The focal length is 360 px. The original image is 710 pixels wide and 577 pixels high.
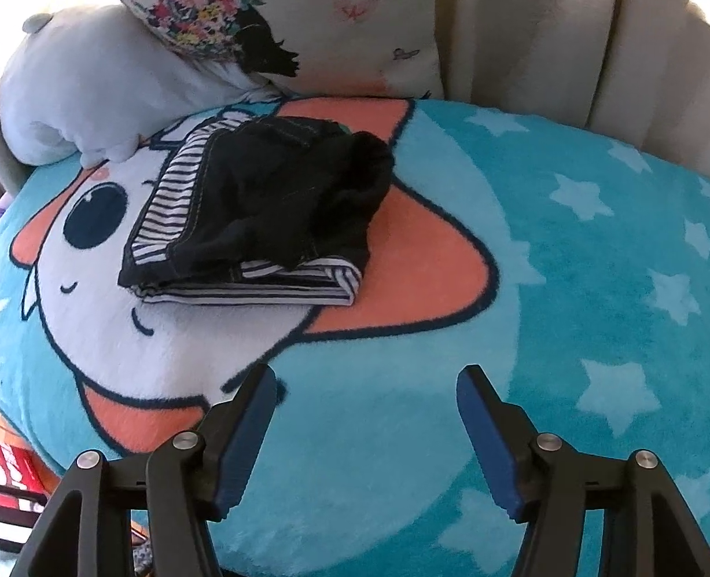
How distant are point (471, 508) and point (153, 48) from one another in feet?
1.605

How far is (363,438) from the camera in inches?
7.13

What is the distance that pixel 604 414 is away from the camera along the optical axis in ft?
0.548

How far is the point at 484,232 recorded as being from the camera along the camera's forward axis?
0.794 ft

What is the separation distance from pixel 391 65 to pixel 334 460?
325 millimetres

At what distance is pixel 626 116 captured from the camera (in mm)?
283

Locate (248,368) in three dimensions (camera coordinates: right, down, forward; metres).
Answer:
(-0.064, 0.048, 0.204)

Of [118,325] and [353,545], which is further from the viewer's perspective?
[118,325]

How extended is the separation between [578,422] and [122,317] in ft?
1.044

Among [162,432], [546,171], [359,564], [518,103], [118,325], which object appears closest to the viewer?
[359,564]

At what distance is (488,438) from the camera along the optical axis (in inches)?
3.25

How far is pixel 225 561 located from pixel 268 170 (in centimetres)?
23.8

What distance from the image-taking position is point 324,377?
19.9cm

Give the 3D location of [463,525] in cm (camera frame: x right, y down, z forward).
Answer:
(5.6, 12.7, 15.2)

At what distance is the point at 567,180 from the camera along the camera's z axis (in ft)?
0.863

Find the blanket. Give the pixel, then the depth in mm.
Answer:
(631,283), 210 mm

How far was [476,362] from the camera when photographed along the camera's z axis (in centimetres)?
19.6

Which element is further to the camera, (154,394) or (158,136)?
(158,136)
